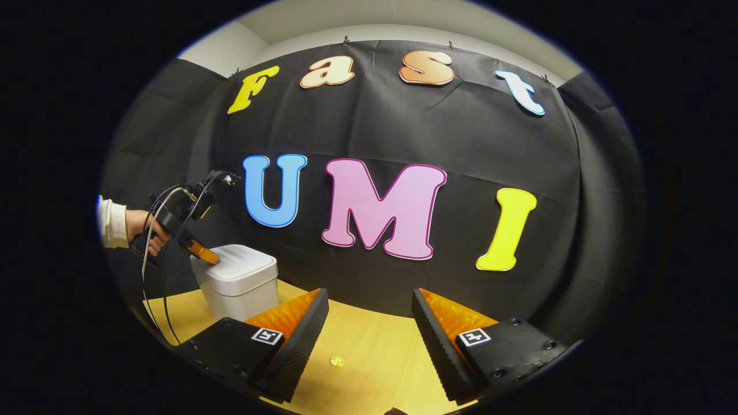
estimated depth of the point at <382, 156> (inches): 20.0
the point at <382, 156> / the point at <385, 114> distance (inches): 6.3
depth of the point at <484, 275> (inches): 19.1
the point at <378, 274> depth estimate (inches): 22.3
estimated depth of the point at <407, 272> (inches): 21.3
estimated depth of the point at <385, 114> (inches): 19.4
